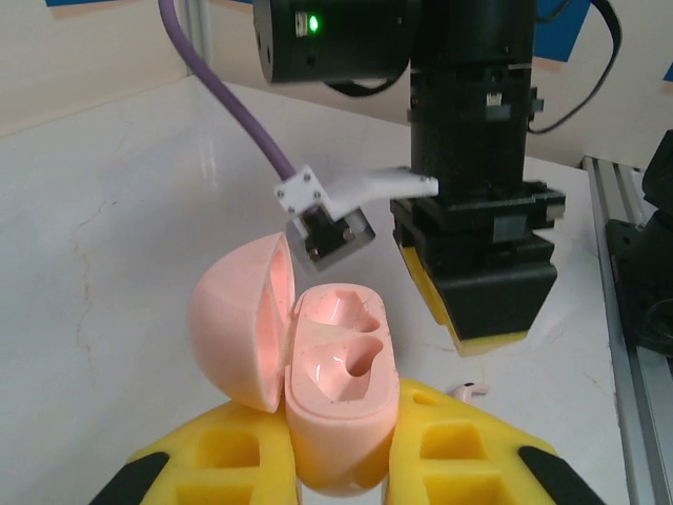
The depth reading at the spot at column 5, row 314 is 30.0 centimeters.
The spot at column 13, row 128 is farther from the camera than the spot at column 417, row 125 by 35.5 centimeters.
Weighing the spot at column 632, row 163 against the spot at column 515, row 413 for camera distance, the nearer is the spot at column 515, row 413.
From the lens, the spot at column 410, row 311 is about 34.1 centimeters away.
